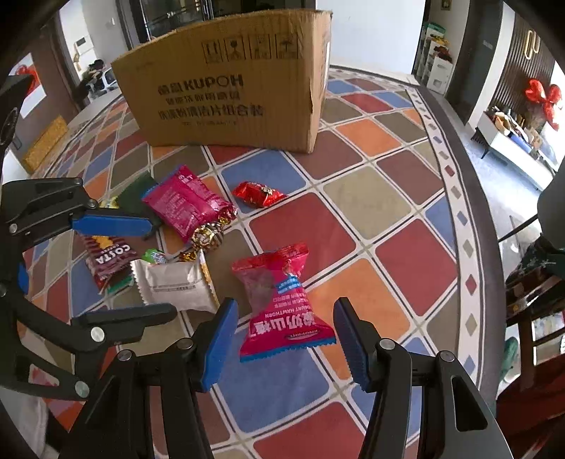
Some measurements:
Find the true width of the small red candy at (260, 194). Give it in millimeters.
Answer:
20 mm
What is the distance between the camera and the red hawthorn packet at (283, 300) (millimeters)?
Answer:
121 mm
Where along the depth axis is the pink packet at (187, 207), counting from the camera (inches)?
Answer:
6.7 in
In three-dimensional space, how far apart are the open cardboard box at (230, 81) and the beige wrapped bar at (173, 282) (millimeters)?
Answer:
172 mm
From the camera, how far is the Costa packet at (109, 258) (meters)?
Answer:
0.148 m
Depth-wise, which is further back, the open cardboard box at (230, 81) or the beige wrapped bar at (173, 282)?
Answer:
The open cardboard box
